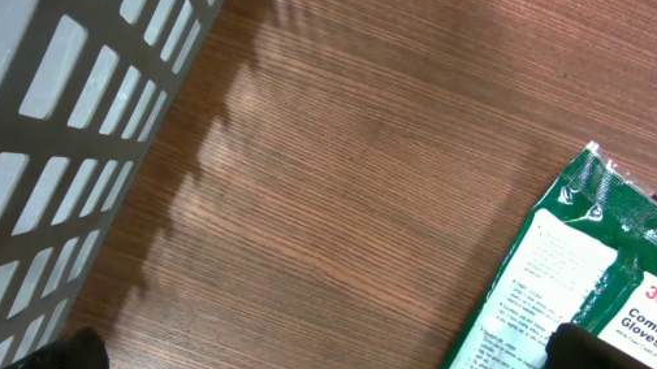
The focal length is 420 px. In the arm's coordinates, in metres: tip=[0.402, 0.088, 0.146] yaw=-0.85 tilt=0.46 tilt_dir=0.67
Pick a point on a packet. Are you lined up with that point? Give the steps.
Packet: pixel (610, 269)
Where the gripper would land: (319, 259)
Error right in the image ≈ 0.170 m
Error up in the image ≈ -0.003 m
Image right, in the arm's axes = (cos(yaw), sin(yaw)) = (cos(-0.85), sin(-0.85)) = (0.660, -0.751)
Image up, in the arm's axes = (-sin(yaw), cos(yaw)) = (0.751, 0.660)
Move = error right × image right + error up × image up = 0.170 × (0.660, -0.751) + (-0.003) × (0.751, 0.660) = (0.110, -0.130) m
New position = tip + move = (0.402, 0.088) + (0.110, -0.130) = (0.512, -0.042) m
Distance to move = √(0.110² + (-0.130)²) = 0.170 m
Lined up (within 0.02 m)? 0.170 ≥ 0.02, so no
